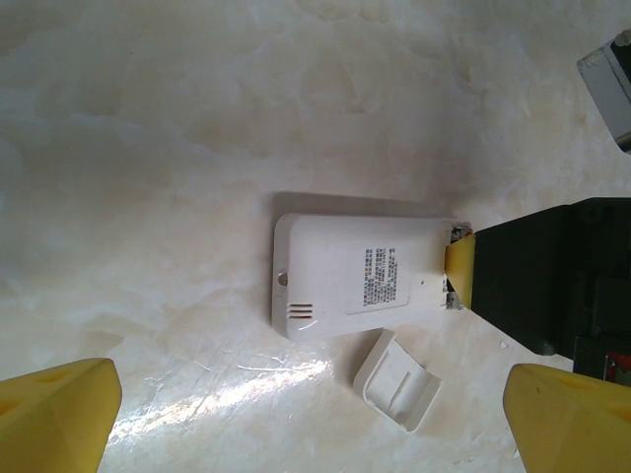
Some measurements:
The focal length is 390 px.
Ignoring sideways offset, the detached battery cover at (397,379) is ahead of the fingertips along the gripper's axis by 9.1 centimeters.
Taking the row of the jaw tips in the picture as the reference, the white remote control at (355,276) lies above it.
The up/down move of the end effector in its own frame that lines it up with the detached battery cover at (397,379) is 9.3 centimeters down.
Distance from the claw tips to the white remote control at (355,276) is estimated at 8.1 centimeters.
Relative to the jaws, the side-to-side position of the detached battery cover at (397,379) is 4.8 centimeters to the right.
